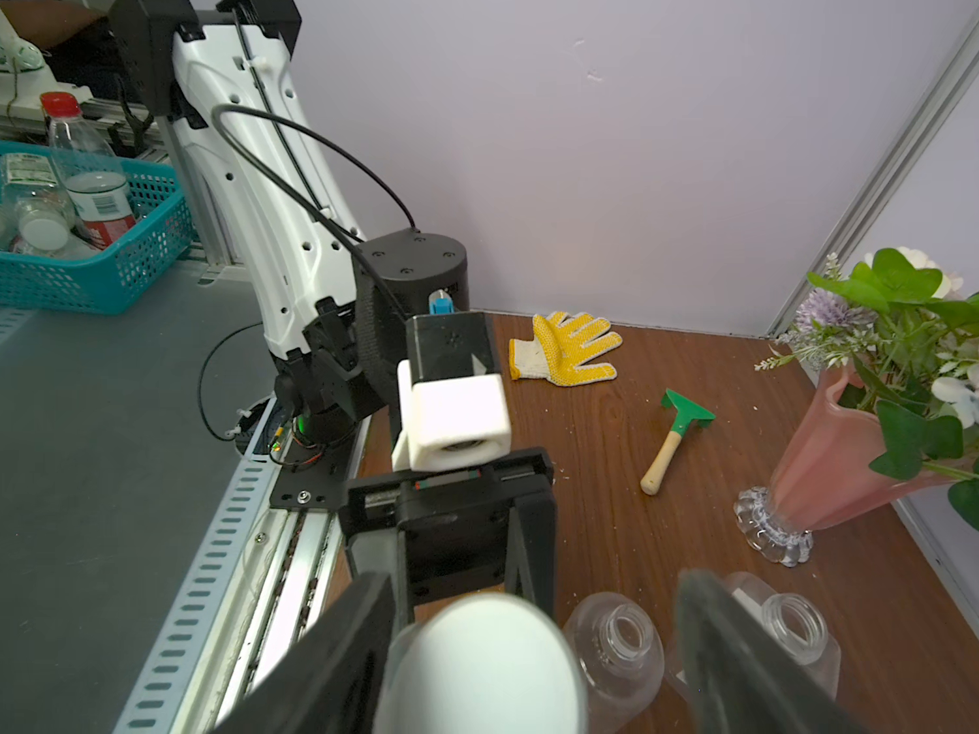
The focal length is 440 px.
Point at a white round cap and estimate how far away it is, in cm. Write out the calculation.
Pixel: (487, 675)
Opposite edges: (399, 663), (576, 663)
Apparent size = 576 - 399 = 177 px
Physical size ≈ 3.5 cm
Depth = focal length * physical size / apparent size = 440 * 3.5 / 177 = 8.7 cm
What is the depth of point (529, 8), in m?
0.530
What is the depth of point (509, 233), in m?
0.705
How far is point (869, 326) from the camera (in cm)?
38.0
